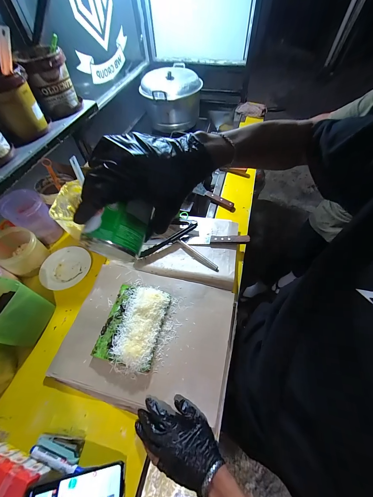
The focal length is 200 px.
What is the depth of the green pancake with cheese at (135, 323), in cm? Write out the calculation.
Opposite edges: (151, 287), (119, 365)
Physical span: about 21.1 cm
Apparent span = sqrt((151 - 119)^2 + (365 - 287)^2) = 84 px
Distance = focal length * physical span / apparent span = 200 * 21.1 / 84 = 50.2 cm
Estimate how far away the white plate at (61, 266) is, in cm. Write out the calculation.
Opposite edges: (39, 268), (90, 268)
Physical span: about 15.7 cm
Apparent span = 90 - 39 = 51 px
Distance = focal length * physical span / apparent span = 200 * 15.7 / 51 = 61.6 cm
